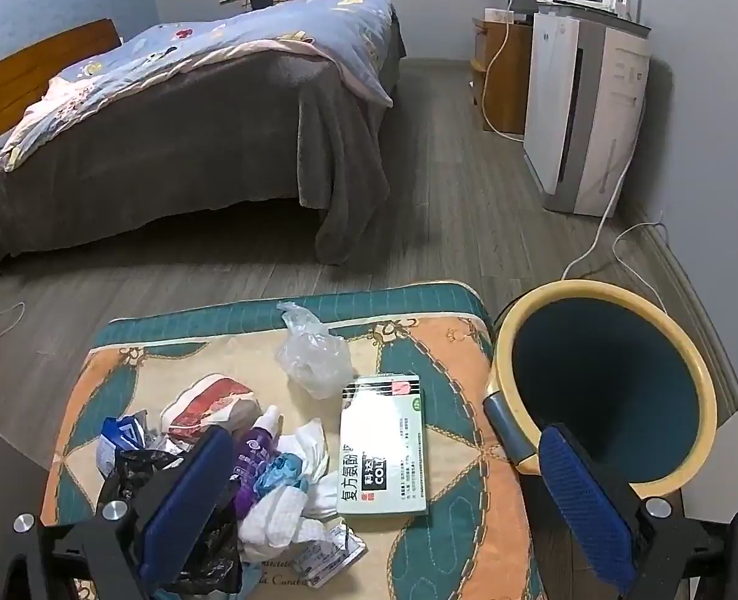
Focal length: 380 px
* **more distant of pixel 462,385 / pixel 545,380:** pixel 545,380
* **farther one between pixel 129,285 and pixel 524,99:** pixel 524,99
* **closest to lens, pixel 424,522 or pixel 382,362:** pixel 424,522
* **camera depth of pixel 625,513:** 5.7 cm
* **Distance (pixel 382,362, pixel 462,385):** 8.3 cm
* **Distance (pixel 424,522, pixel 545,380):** 29.8 cm
